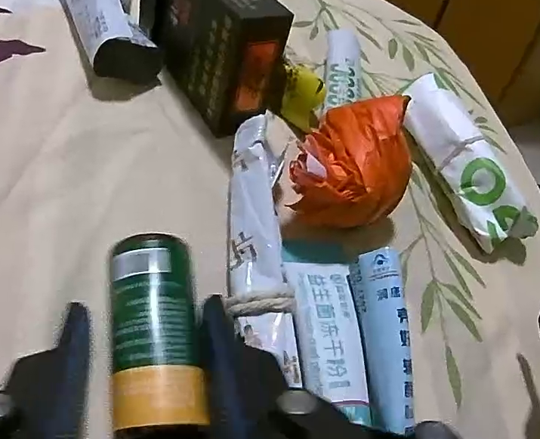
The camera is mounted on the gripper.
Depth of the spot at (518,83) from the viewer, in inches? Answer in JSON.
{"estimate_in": 50.2}

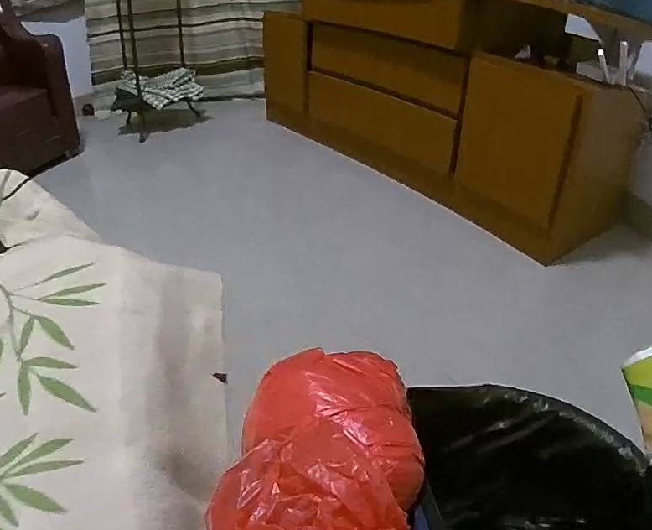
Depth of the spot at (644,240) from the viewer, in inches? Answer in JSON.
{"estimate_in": 58.1}

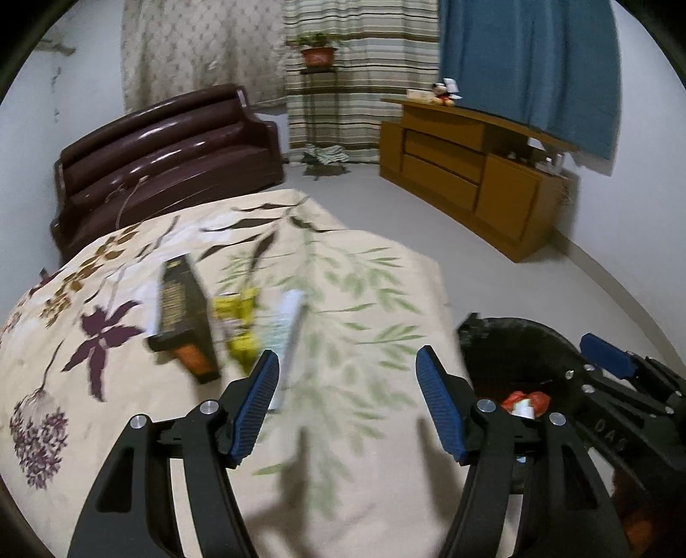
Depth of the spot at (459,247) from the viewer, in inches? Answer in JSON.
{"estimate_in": 51.2}

